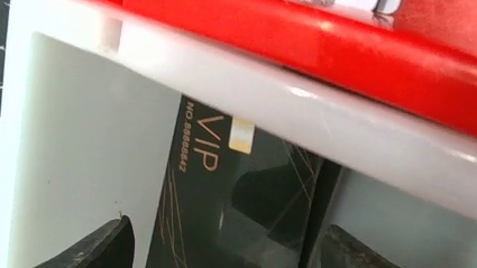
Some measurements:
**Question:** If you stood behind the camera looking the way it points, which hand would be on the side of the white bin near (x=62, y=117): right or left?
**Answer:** left

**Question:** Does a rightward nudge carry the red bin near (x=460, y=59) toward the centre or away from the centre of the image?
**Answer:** away from the centre

